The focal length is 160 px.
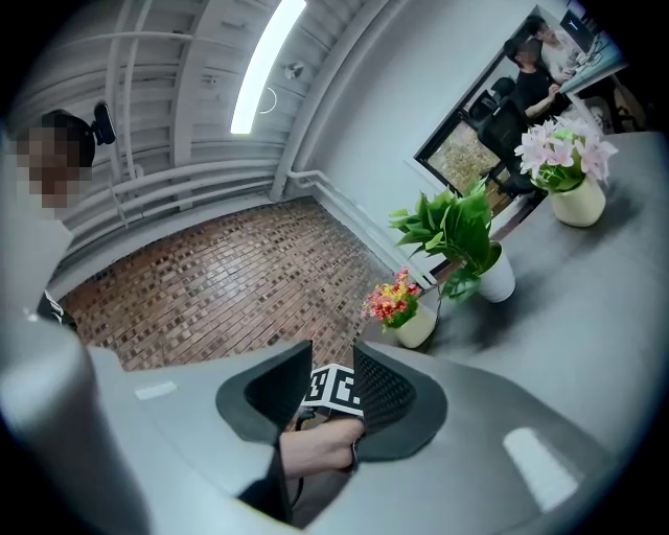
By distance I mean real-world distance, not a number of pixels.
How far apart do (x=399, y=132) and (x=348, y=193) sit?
1.11 meters

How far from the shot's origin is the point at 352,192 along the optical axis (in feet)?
7.32

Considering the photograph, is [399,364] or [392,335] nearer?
[399,364]

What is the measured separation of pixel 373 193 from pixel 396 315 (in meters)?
2.10

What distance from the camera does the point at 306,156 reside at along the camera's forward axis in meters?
1.86

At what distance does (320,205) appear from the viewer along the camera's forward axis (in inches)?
106.45

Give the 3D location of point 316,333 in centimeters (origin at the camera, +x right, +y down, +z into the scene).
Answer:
(-16.0, 63.1, 134.9)

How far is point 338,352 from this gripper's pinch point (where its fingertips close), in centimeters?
144.0

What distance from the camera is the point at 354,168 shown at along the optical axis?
2.06 metres

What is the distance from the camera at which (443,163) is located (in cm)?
167.4

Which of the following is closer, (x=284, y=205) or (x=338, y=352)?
(x=338, y=352)

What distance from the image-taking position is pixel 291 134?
1614mm

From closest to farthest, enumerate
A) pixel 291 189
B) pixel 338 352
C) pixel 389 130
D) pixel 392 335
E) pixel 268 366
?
pixel 268 366
pixel 392 335
pixel 338 352
pixel 389 130
pixel 291 189

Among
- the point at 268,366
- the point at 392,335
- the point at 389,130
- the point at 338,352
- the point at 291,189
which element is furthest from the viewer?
the point at 291,189

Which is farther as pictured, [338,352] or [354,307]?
[354,307]

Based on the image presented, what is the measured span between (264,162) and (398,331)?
219.7 cm

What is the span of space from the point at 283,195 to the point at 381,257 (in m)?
1.86

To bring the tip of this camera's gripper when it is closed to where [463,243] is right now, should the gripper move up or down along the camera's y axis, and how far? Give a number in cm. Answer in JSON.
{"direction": "up", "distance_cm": 9.3}

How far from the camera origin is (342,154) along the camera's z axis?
6.678 ft

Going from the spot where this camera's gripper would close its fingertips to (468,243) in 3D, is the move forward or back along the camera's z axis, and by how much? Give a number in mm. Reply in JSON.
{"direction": "forward", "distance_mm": 147}

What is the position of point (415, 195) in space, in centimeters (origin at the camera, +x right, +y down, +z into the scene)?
(108.5, -91.0, 186.2)

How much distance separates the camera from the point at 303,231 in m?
2.07

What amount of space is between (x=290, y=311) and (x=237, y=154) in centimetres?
200.5

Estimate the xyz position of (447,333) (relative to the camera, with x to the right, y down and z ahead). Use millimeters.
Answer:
(290, 178, 330)

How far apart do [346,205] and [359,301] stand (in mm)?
1391

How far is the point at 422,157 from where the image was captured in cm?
172.7

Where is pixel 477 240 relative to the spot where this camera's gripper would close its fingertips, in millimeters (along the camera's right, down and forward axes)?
(281, -98, 132)
